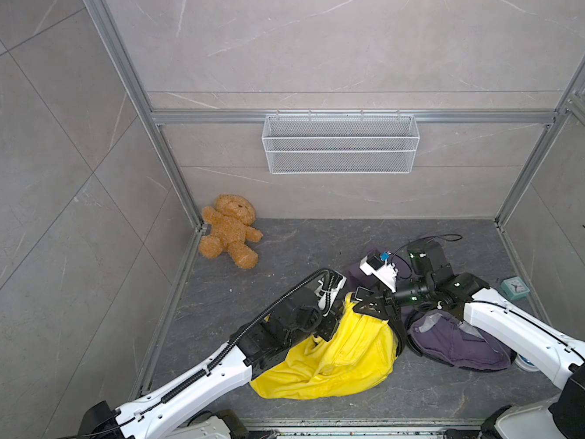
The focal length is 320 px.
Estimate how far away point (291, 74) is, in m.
0.851
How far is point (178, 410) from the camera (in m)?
0.441
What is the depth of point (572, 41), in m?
0.801
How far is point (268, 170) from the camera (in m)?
0.953
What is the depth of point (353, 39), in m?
0.790
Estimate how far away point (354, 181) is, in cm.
113.9
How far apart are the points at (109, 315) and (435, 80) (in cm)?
104.6
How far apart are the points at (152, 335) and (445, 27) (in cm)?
117.9
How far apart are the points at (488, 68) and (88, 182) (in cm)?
103.4
